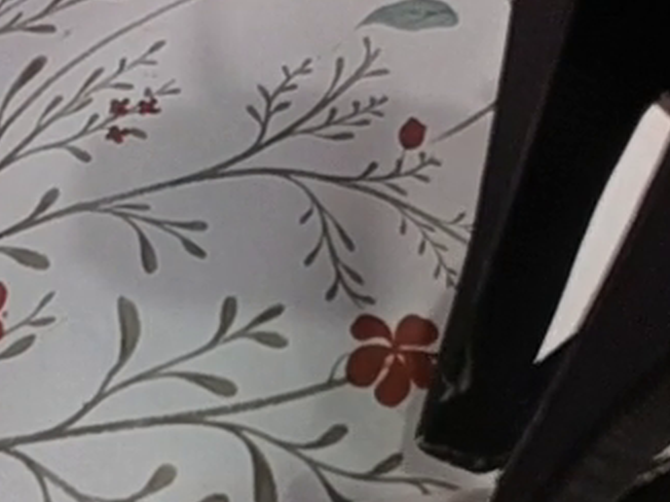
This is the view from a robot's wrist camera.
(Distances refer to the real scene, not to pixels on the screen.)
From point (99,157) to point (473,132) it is 3 inches.
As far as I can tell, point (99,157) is 5 inches from the camera.
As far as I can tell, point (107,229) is 5 inches from the camera.
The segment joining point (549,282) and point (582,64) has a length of 1 inch.
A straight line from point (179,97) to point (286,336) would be 2 inches long.
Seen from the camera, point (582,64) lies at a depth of 3 inches.
